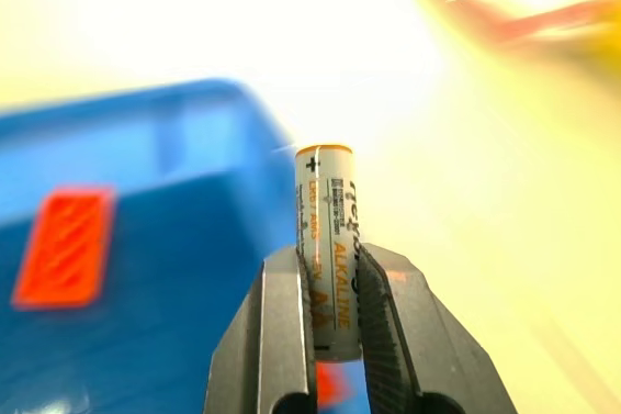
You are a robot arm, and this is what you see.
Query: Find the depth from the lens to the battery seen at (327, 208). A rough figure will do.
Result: 10cm
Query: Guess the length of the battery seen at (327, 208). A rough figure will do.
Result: 5cm
